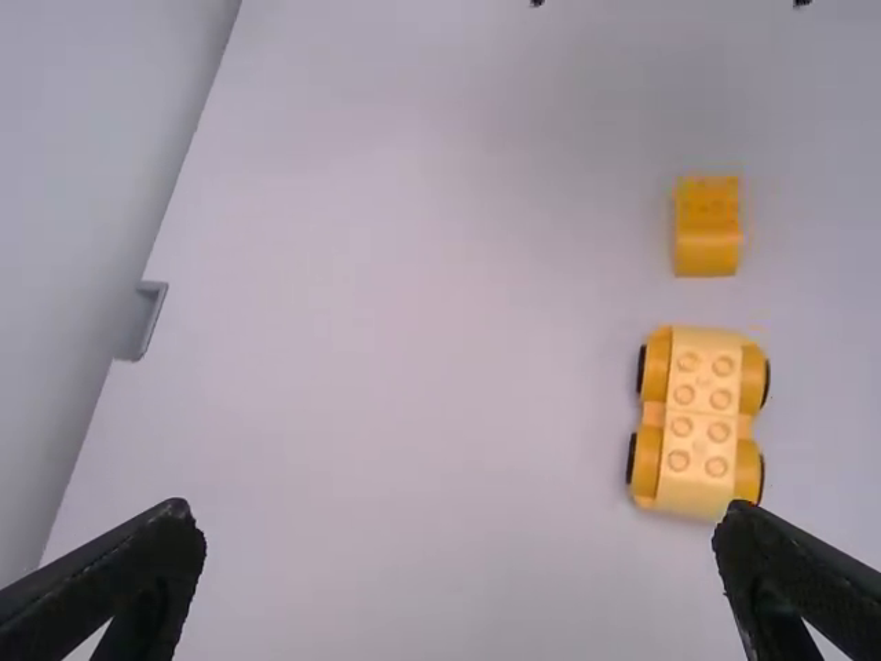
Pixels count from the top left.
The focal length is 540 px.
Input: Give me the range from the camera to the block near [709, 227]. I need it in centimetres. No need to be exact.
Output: around 29 centimetres
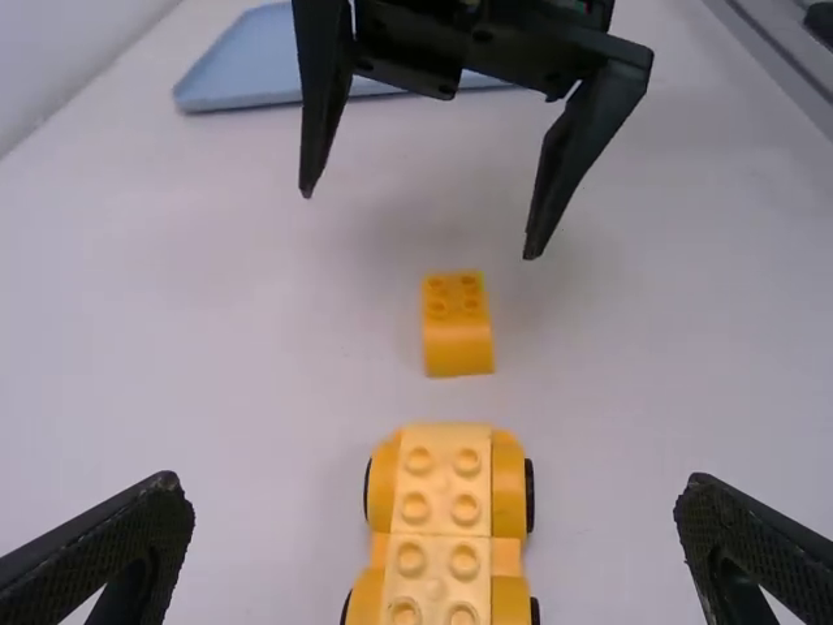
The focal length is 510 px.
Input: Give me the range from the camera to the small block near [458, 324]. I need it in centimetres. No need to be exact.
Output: around 24 centimetres
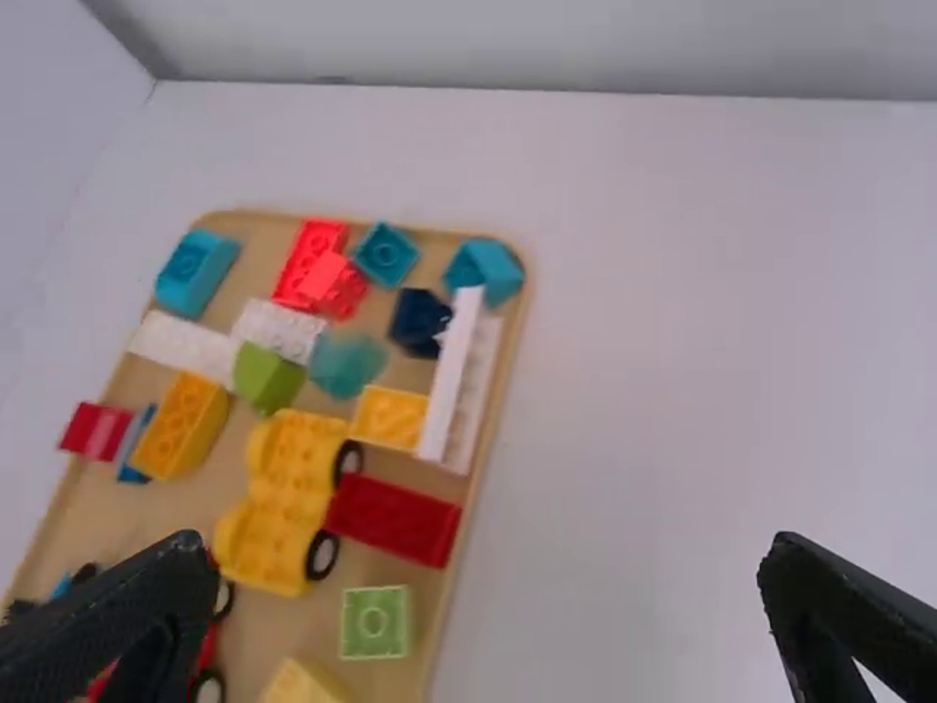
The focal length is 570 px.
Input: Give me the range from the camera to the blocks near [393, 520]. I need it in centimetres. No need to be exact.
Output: around 29 centimetres
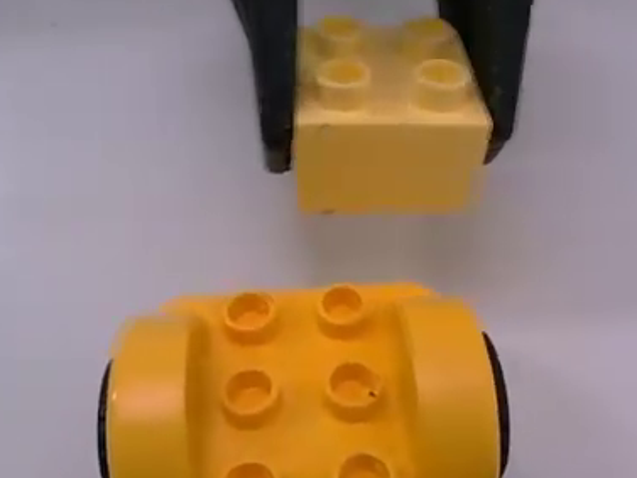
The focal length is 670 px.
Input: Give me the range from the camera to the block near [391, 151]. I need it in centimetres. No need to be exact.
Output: around 11 centimetres
